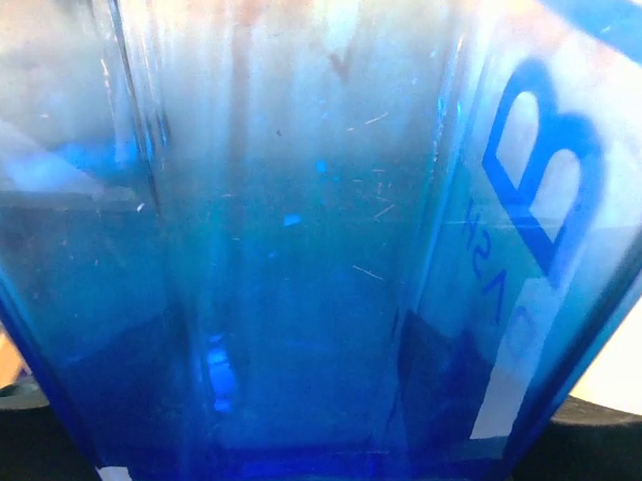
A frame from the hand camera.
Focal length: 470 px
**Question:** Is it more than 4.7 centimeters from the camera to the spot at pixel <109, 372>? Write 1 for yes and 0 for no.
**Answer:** 1

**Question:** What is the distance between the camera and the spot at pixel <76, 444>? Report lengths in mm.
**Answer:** approx. 62 millimeters

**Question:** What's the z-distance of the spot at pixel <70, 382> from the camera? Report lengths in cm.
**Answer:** approx. 6.8 centimeters

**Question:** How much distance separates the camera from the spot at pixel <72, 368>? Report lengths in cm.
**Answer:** approx. 6.7 centimeters

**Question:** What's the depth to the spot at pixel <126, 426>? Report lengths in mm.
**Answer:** approx. 70 millimeters

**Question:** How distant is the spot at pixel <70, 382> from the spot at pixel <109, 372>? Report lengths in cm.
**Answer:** approx. 0.7 centimeters

